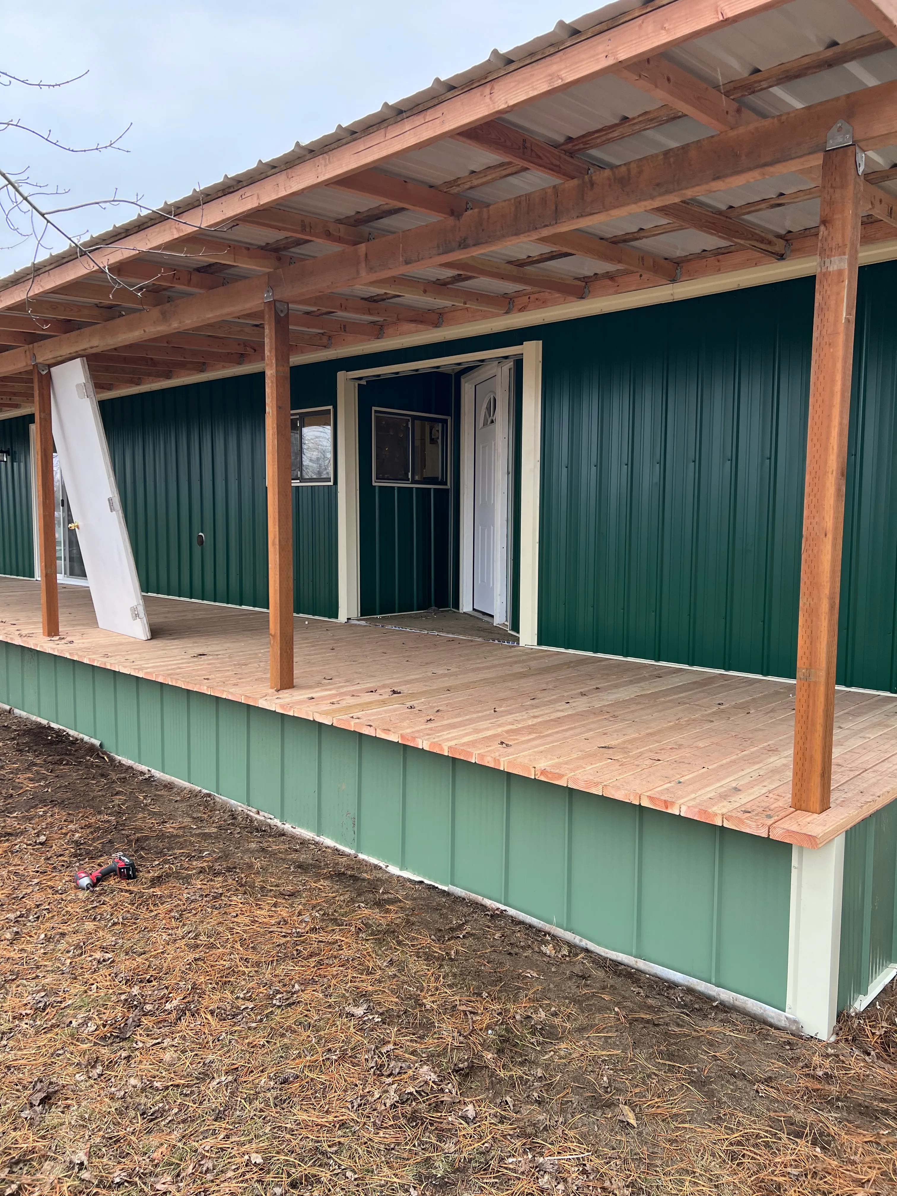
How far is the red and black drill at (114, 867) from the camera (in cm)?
388.5
